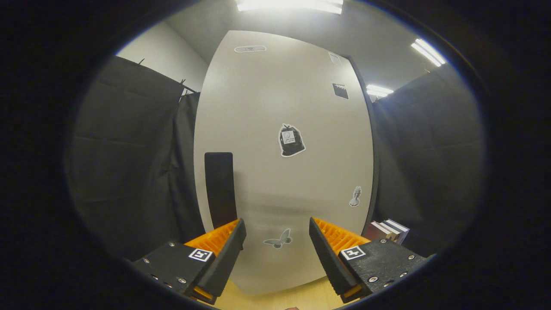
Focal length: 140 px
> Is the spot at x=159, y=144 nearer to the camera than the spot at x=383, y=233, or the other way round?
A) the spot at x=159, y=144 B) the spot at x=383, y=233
B
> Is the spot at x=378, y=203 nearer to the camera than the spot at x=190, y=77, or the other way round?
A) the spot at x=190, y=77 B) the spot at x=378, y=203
B
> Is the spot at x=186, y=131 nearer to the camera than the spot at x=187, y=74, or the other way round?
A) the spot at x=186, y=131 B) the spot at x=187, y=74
A
